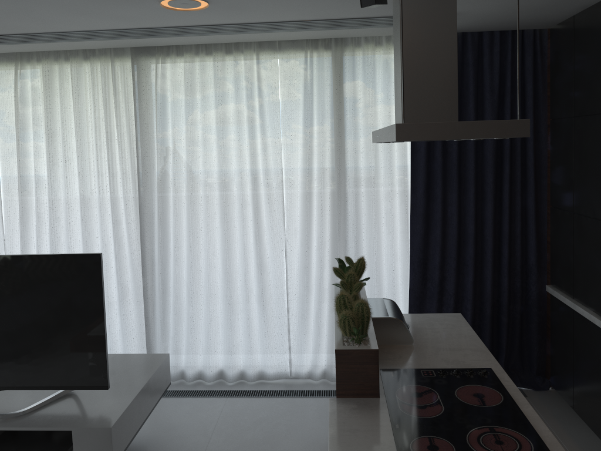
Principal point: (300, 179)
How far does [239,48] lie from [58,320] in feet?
7.20

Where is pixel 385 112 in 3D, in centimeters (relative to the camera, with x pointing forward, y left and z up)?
(378, -62, 49)

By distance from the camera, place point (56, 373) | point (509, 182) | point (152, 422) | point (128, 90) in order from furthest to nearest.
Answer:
point (128, 90)
point (509, 182)
point (152, 422)
point (56, 373)

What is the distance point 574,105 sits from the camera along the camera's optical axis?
3.22 meters

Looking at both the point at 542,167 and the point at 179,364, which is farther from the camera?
the point at 179,364

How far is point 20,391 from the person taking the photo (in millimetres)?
2840

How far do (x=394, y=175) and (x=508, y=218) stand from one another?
85cm

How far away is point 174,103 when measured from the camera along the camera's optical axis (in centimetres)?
386

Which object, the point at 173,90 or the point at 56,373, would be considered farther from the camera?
the point at 173,90

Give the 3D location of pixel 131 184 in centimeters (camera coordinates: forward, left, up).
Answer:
(397, 129, -4)

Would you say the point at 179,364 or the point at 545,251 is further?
the point at 179,364

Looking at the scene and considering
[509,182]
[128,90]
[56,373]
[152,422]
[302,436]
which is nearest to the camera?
[56,373]

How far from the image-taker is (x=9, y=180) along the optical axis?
13.2 ft

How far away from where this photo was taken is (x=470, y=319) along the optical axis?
3.73 metres

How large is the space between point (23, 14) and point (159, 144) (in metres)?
1.29

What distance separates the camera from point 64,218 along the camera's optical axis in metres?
4.02

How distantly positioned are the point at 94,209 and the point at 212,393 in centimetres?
166

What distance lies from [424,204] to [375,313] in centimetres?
123

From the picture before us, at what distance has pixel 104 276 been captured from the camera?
4.00 meters

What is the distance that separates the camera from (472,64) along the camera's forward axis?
3.63 meters

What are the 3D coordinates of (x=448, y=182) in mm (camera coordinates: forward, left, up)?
(3739, -1069, -23)

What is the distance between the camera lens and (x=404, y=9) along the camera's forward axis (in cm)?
229

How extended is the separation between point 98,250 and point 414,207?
2.44 meters
